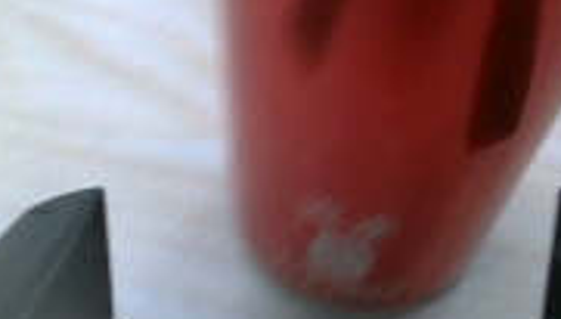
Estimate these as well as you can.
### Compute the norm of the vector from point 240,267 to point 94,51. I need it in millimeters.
~84 mm

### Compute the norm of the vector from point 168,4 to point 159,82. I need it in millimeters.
~33 mm

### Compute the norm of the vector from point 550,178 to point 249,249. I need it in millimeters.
~81 mm

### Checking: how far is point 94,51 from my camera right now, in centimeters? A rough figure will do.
Approximately 20 cm.

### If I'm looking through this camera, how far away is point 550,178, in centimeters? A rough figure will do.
Maybe 18 cm.

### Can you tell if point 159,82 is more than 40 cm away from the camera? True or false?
False

